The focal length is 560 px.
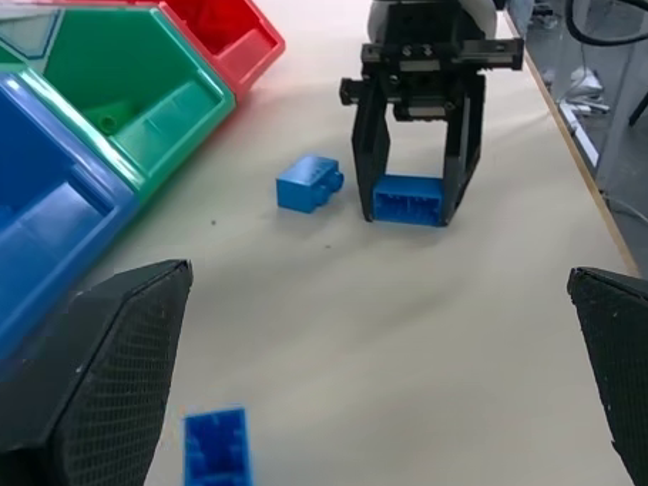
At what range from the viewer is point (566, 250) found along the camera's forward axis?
0.248 m

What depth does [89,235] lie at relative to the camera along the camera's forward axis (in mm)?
208

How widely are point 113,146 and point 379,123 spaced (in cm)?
12.6

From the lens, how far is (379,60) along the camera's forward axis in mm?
268

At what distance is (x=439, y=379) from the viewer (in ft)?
0.611

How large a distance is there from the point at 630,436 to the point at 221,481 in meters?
0.098

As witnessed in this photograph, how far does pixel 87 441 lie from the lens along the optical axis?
0.062m

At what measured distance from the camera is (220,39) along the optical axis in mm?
428

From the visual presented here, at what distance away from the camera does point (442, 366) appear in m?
0.191

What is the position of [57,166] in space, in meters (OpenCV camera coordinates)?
(-0.102, -0.030, 0.217)

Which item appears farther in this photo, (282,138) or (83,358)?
(282,138)

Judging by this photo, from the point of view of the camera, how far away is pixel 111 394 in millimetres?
67

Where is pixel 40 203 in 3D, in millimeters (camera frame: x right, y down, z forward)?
(-101, -14, 202)

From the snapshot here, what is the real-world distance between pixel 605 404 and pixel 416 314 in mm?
128

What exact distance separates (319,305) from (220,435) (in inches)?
3.17

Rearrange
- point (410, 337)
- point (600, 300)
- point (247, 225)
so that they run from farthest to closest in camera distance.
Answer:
point (247, 225) → point (410, 337) → point (600, 300)

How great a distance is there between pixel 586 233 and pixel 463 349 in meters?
0.105

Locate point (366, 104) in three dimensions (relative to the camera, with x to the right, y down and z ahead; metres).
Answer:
(0.021, -0.068, 0.277)

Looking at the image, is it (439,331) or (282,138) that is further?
(282,138)

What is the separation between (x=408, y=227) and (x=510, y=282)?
0.193ft

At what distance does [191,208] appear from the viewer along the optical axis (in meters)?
0.293

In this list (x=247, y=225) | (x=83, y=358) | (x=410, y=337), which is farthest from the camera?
(x=247, y=225)

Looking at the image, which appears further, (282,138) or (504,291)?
(282,138)
